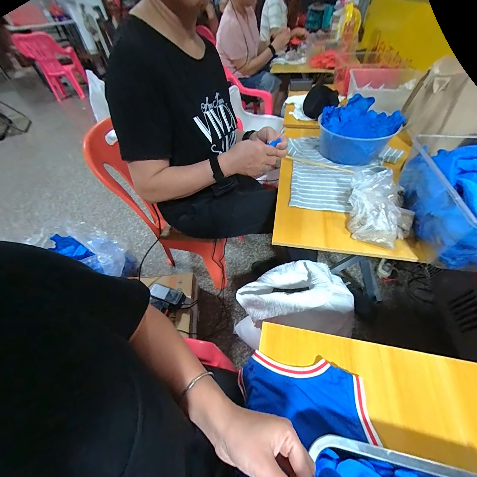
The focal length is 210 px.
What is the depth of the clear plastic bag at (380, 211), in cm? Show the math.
Opposite edges: (380, 165), (380, 246)
Real size ≈ 19.0 cm
Size in the image = 246 − 165 = 81 px
Depth = focal length × real size ÷ size in the image = 210 × 19.0 ÷ 81 = 49.3 cm
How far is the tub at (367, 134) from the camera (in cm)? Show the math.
Opposite edges: (318, 119), (405, 119)
Real size ≈ 30.1 cm
Size in the image = 405 − 318 = 87 px
Depth = focal length × real size ÷ size in the image = 210 × 30.1 ÷ 87 = 72.7 cm
